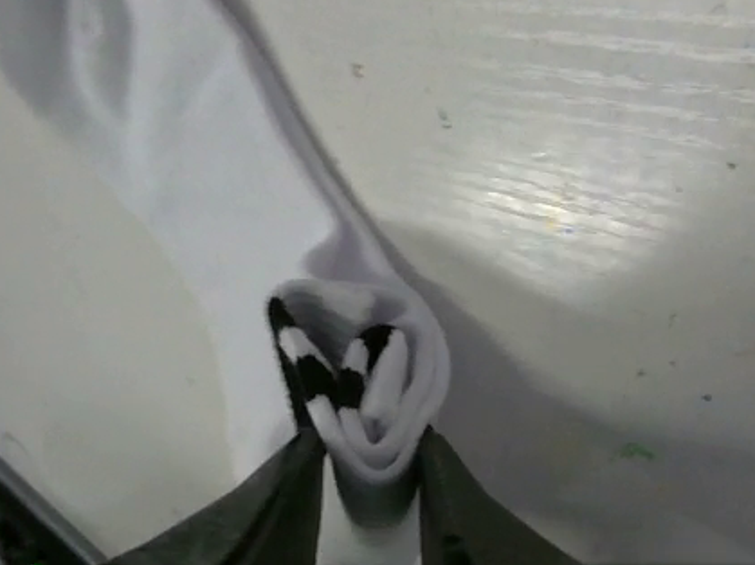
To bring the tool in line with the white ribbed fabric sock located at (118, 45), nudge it left.
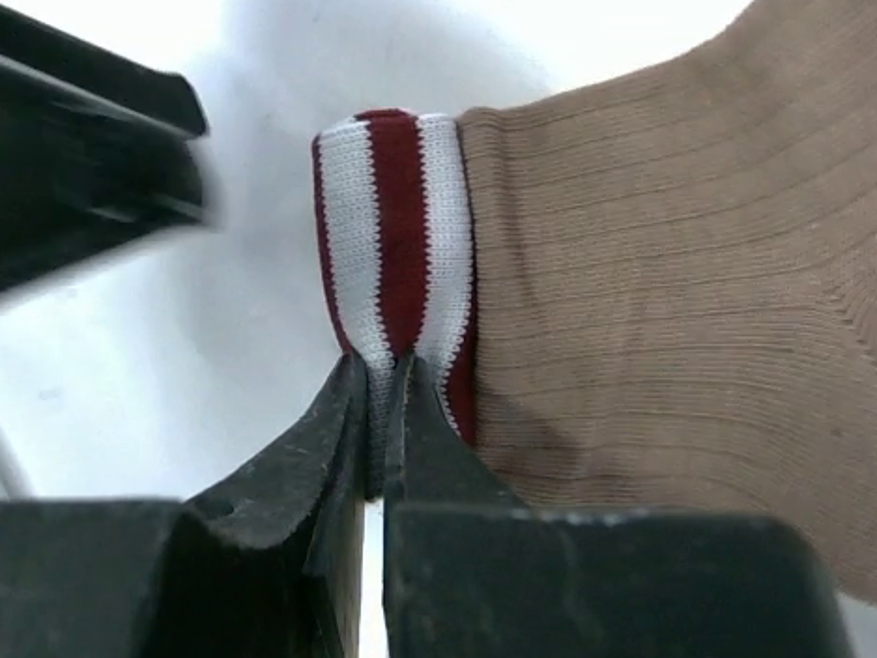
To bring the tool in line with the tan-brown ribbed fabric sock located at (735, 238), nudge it right.
